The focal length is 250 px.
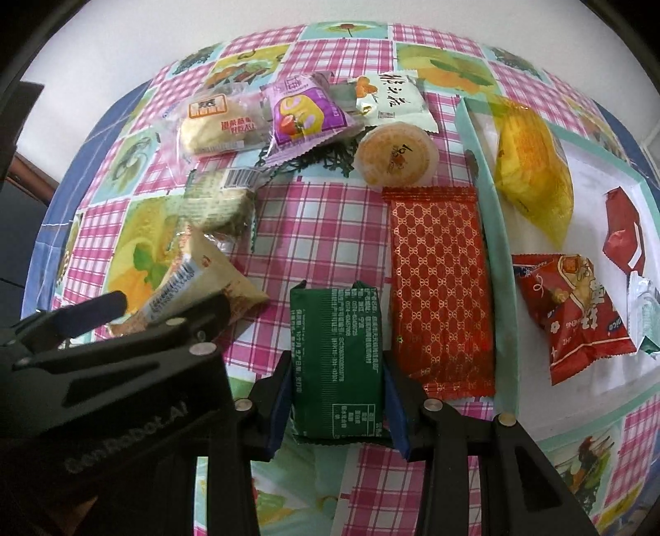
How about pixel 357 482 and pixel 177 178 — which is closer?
pixel 357 482

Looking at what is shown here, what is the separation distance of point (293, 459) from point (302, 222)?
0.141 m

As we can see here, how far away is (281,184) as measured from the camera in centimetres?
16.3

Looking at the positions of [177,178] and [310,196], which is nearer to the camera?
[310,196]

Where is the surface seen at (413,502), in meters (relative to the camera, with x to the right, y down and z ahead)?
(0.044, 0.120, 0.101)

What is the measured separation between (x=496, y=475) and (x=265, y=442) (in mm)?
70

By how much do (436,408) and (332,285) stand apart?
0.287 ft

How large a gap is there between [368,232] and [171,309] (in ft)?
0.386

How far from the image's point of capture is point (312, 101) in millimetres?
134

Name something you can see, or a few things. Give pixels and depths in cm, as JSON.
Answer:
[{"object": "yellow packet", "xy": [532, 165], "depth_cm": 10.0}, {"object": "dark green packet", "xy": [336, 363], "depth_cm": 10.3}, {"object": "red patterned packet", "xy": [441, 289], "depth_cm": 12.3}]

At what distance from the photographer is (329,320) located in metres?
0.108

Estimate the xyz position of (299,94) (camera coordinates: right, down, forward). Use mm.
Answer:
(-25, -139, 139)

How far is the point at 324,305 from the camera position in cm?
10.9

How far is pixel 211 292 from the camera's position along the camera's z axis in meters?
0.118

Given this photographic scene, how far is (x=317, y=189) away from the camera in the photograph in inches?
6.20

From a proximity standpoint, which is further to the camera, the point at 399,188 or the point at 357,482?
the point at 399,188

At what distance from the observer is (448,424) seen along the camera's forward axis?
65 mm

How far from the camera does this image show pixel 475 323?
117mm
